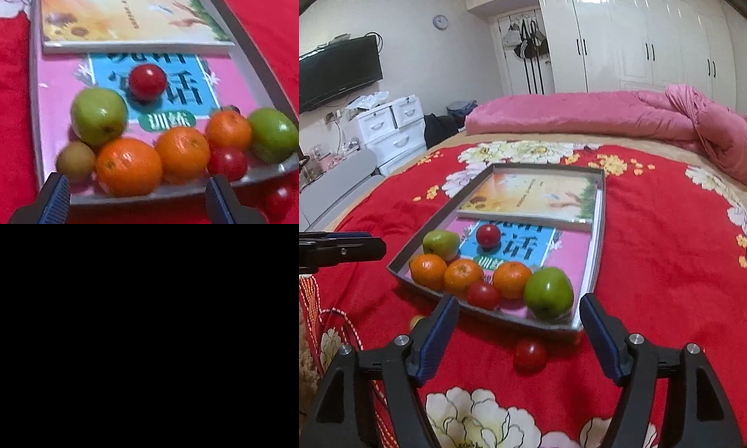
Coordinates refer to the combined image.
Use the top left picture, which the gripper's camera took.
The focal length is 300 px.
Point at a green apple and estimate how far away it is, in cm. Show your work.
Location: (97, 115)
Opposite edges: (73, 130), (123, 99)
Apparent span = √((123 - 73)² + (130 - 99)²) = 59 px
True span ≈ 3.9 cm
Depth = focal length · true span / apparent span = 300 · 3.9 / 59 = 19.8 cm
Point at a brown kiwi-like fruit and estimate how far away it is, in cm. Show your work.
Location: (75, 161)
Opposite edges: (62, 148), (90, 176)
Apparent span = √((90 - 62)² + (176 - 148)²) = 40 px
True span ≈ 2.5 cm
Depth = focal length · true span / apparent span = 300 · 2.5 / 40 = 18.8 cm
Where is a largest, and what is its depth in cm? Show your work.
Location: (129, 166)
Opposite edges: (95, 168), (162, 164)
Apparent span = √((162 - 95)² + (168 - 164)²) = 67 px
True span ≈ 4.2 cm
Depth = focal length · true span / apparent span = 300 · 4.2 / 67 = 18.8 cm
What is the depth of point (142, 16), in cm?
31.3
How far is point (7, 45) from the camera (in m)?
0.244
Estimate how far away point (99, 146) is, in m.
0.192
